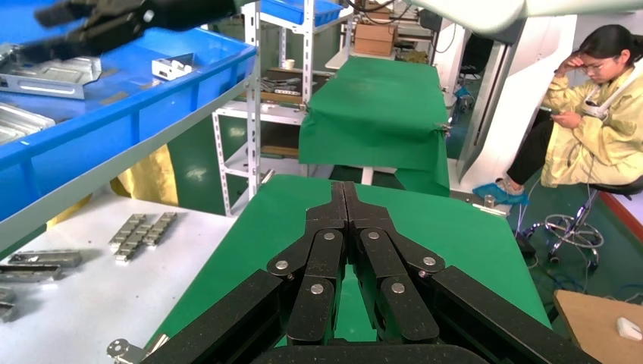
[request] Looking at this photo, what's the depth of pixel [202, 57] in centimeters? Digits only.
[reply] 58.4
